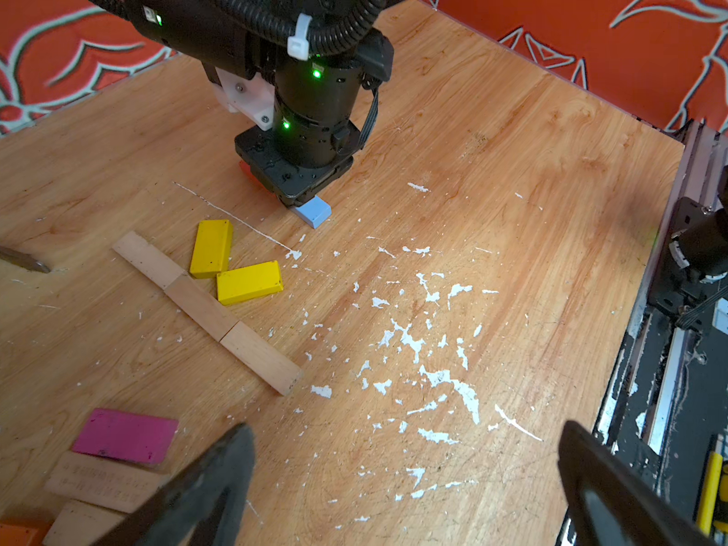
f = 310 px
Input: Could you work out how far sideways the hand has to go to line up with the blue block at (315, 211) in centimetres?
Output: left 10.5
Input: how far forward must the claw go to be level with the blue block at (315, 211)
[centimetres] Digits only.
Output: 27.7
Input: Robot, how far forward along the gripper's axis is the magenta block at (117, 435) from your fingertips in centimetres? Digits only.
Output: 9.4
Input: What's the approach distance from the fingertips to the yellow block at (211, 253) in centimetres? Digits only.
Output: 22.4
